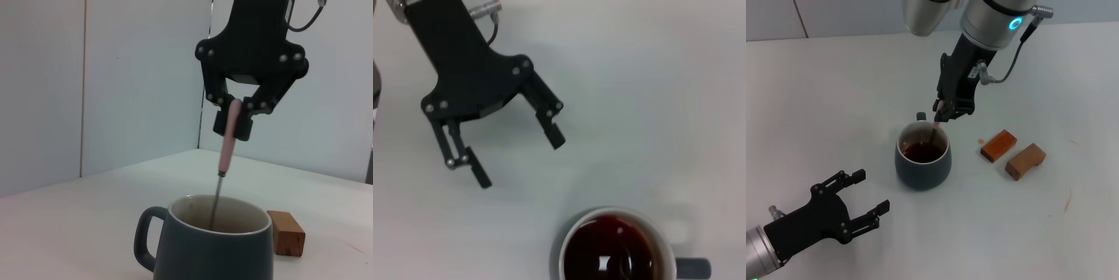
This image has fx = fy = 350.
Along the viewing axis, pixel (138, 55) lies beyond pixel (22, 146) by 18.4 centimeters.
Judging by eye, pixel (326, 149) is 80.9 centimeters from the camera.
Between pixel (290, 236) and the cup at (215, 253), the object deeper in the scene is pixel (290, 236).
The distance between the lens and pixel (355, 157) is 77.9 centimeters.
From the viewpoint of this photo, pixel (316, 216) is 53.4 centimeters away.
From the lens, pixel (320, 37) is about 79.3 centimeters away.
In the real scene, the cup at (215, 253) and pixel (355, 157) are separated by 65.7 centimeters, point to point.
